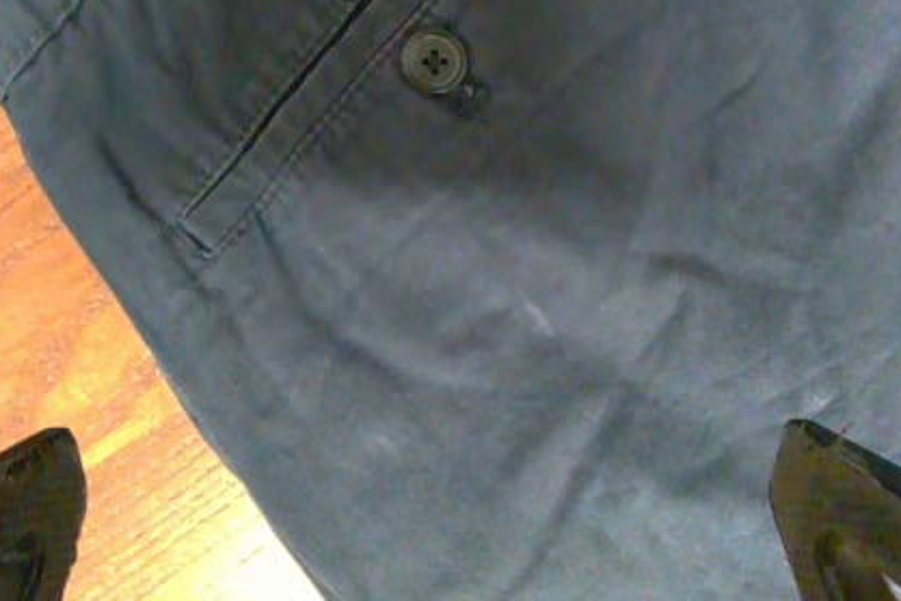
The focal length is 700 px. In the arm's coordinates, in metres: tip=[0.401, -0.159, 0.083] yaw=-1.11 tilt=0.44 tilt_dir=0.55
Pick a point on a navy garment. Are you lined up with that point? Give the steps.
Navy garment: pixel (502, 303)
Spot straight below the gripper: (435, 376)
Gap right in the picture ≈ 0.016 m
Gap up in the picture ≈ 0.018 m
Picture right, in the arm's axes = (cos(yaw), sin(yaw)) = (cos(-1.11), sin(-1.11)) = (0.445, -0.896)
Picture up, in the arm's axes = (-sin(yaw), cos(yaw)) = (0.896, 0.445)
Move = gap right × picture right + gap up × picture up = 0.016 × (0.445, -0.896) + 0.018 × (0.896, 0.445) = (0.023, -0.006) m
Goal = tip + move = (0.401, -0.159) + (0.023, -0.006) = (0.424, -0.165) m
Length of the move = √(0.023² + (-0.006)²) = 0.024 m
Lined up (within 0.02 m)? 0.024 ≥ 0.02, so no
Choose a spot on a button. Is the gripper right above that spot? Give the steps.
Button: pixel (435, 57)
Spot straight below the gripper: (435, 376)
Gap right in the picture ≈ -0.002 m
Gap up in the picture ≈ 0.076 m
Picture right, in the arm's axes = (cos(yaw), sin(yaw)) = (cos(-1.11), sin(-1.11)) = (0.445, -0.896)
Picture up, in the arm's axes = (-sin(yaw), cos(yaw)) = (0.896, 0.445)
Move = gap right × picture right + gap up × picture up = -0.002 × (0.445, -0.896) + 0.076 × (0.896, 0.445) = (0.067, 0.036) m
Goal = tip + move = (0.401, -0.159) + (0.067, 0.036) = (0.468, -0.123) m
Length of the move = √(0.067² + 0.036²) = 0.076 m
Lined up (within 0.02 m)? 0.076 ≥ 0.02, so no
